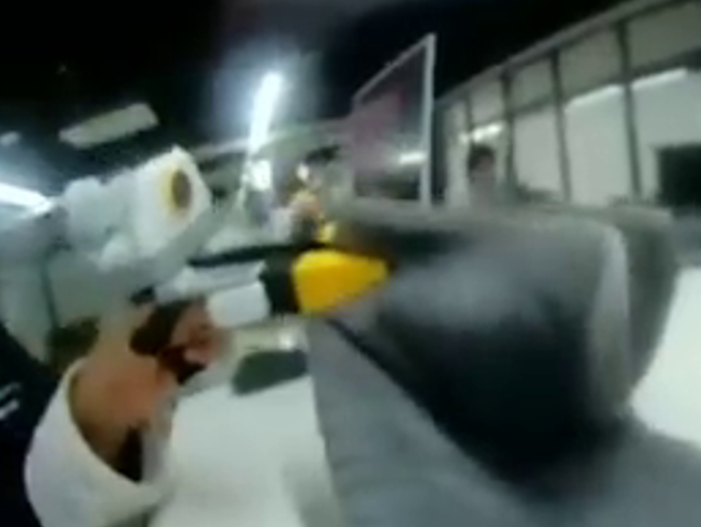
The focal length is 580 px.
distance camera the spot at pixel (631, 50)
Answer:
4191 millimeters
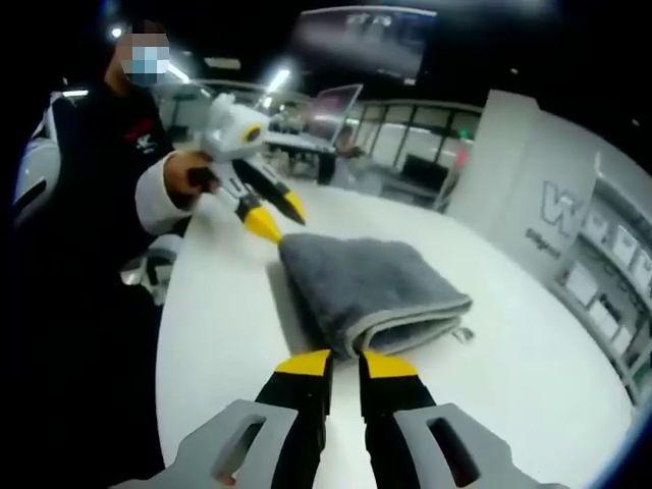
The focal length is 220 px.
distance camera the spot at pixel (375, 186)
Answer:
2265 millimeters
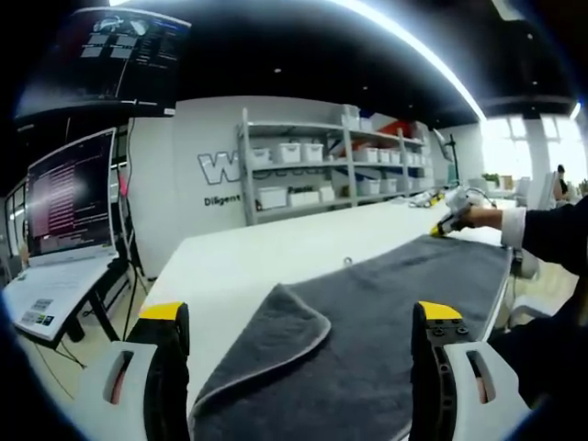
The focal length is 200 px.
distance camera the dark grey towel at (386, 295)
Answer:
293 millimeters
